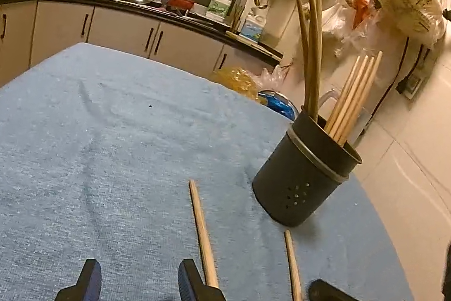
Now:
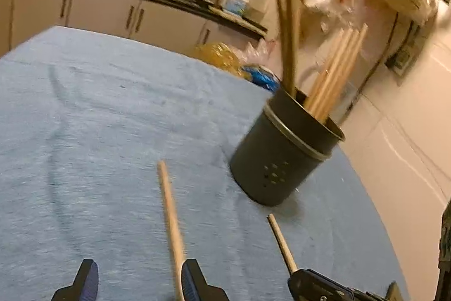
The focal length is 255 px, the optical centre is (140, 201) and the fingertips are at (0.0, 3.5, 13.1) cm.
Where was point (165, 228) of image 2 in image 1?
[197, 243]
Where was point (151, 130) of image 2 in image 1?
[179, 149]
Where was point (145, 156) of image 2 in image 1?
[176, 173]
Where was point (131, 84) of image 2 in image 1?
[158, 104]
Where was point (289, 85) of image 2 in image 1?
[312, 110]
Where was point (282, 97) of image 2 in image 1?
[305, 121]
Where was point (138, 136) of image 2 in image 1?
[168, 154]
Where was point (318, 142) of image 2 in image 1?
[337, 165]
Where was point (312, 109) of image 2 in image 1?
[331, 133]
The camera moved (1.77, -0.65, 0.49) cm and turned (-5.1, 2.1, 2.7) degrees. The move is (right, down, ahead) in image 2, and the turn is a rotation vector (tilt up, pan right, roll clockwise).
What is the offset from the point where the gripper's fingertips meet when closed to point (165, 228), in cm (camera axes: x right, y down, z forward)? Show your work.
In image 1: (197, 243)
Lens distortion: small
Corrected for the turn = (197, 243) rotated by (5.1, -2.1, -2.7) degrees = (188, 217)
Disparity in x = 188 - 165 = 23 px
Pixels from centre = 188 - 140 = 48 px
Depth = (focal length * move right - pixels from centre * move ahead) / disparity = (255 * 1.77 - 48 * 0.49) / 23 = (451.35 - 23.52) / 23 = 427.83 / 23 = 18.6 cm
Right of the camera = (x - centre x) * depth / focal length = (165 - 140) * 18.6 / 255 = 1.8 cm
Down from the camera = (y - centre y) * depth / focal length = (228 - 201) * 18.6 / 255 = 2.0 cm
Offset = (right, down, depth) - fingertips = (1.8, 2.0, 18.6) - (0.0, 3.5, 13.1) = (1.8, -1.5, 5.5) cm
Would closing now pinch that exact spot? no
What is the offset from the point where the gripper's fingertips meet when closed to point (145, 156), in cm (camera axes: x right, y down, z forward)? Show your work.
In image 1: (176, 173)
Lens distortion: small
Corrected for the turn = (176, 173) rotated by (5.1, -2.1, -2.7) degrees = (165, 148)
Disparity in x = 165 - 145 = 20 px
Pixels from centre = 165 - 140 = 25 px
Depth = (focal length * move right - pixels from centre * move ahead) / disparity = (255 * 1.77 - 25 * 0.49) / 20 = (451.35 - 12.25) / 20 = 439.1 / 20 = 22.0 cm
Right of the camera = (x - centre x) * depth / focal length = (145 - 140) * 22.0 / 255 = 0.4 cm
Down from the camera = (y - centre y) * depth / focal length = (156 - 201) * 22.0 / 255 = -3.9 cm
Offset = (right, down, depth) - fingertips = (0.4, -3.9, 22.0) - (0.0, 3.5, 13.1) = (0.4, -7.4, 8.9) cm
Would closing now pinch that exact spot? no
